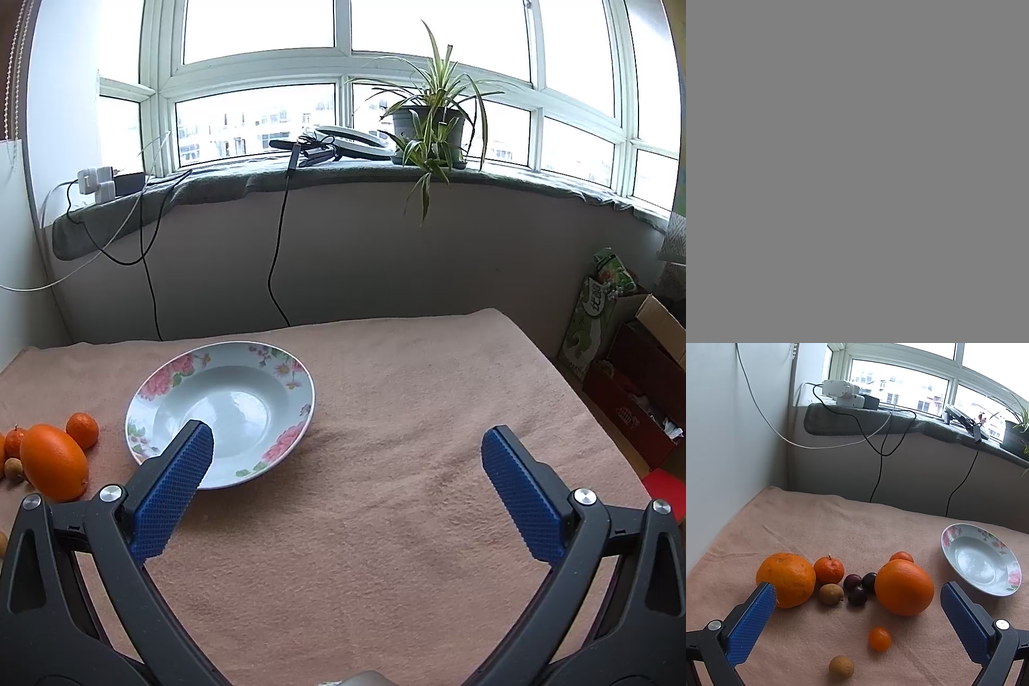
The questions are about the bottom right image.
> Quick check: width of the brown longan @ (x=831, y=594)? No need to be exact.
3 cm
> The big smooth orange @ (x=904, y=588) from the large orange @ (x=786, y=580), distance?
A. 5 cm B. 8 cm C. 13 cm D. 3 cm
C. 13 cm
